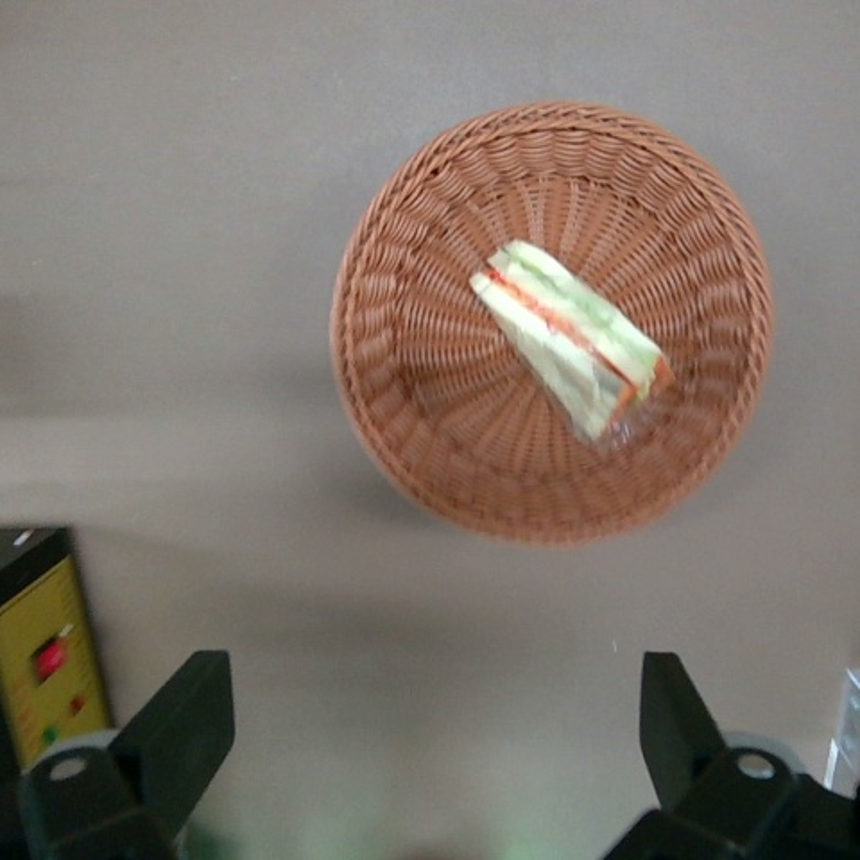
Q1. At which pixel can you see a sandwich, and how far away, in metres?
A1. (x=568, y=343), 0.426 m

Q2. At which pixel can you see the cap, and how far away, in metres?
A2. Not in the image

